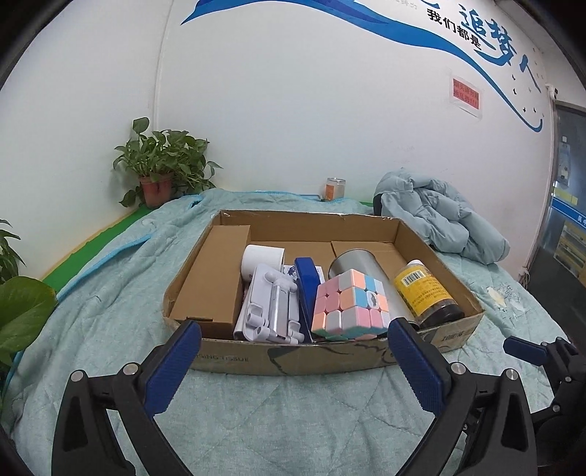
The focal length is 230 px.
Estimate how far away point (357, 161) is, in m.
0.958
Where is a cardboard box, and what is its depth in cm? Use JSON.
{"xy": [322, 237], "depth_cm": 54.2}
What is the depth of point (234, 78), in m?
0.747
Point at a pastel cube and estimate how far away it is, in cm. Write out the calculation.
Pixel: (355, 296)
Edges: (339, 299), (366, 296)
Size in pixels = √((366 - 339)² + (299 - 296)²) = 27 px
Actual size ≈ 2.5 cm
Distance from the camera = focal length × actual size / size in pixels = 230 × 2.5 / 27 = 21.3 cm
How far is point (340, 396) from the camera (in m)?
0.222
